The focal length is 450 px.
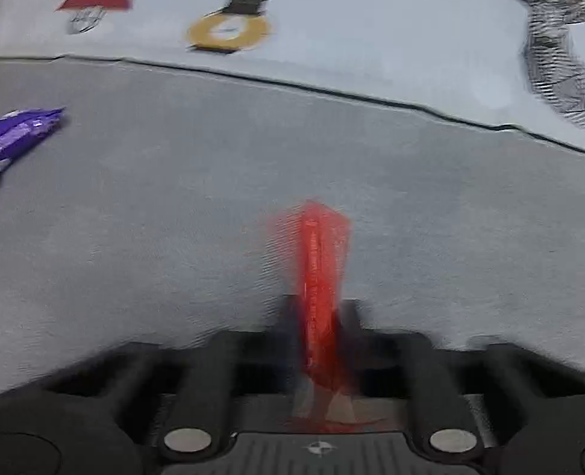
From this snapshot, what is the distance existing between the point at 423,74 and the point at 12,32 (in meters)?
0.36

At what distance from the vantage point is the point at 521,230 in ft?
0.63

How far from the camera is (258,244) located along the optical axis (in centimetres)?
18.9

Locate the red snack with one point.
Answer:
(320,276)

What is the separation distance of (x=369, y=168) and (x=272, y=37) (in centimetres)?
12.9

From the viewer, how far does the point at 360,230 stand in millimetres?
194

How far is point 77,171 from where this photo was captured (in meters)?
0.21

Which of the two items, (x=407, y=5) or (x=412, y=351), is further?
(x=407, y=5)

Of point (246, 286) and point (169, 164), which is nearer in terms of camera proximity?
point (246, 286)

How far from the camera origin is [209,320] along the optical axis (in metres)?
0.17

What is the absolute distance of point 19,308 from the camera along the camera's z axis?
164 millimetres

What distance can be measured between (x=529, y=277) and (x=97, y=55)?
0.31m

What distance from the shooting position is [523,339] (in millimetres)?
158

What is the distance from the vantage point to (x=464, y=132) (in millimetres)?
237

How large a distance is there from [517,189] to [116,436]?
21.4cm

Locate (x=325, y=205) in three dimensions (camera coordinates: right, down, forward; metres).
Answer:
(0.015, -0.014, 0.202)

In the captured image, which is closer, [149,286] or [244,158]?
[149,286]

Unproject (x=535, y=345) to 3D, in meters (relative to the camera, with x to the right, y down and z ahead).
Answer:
(0.095, 0.045, 0.156)
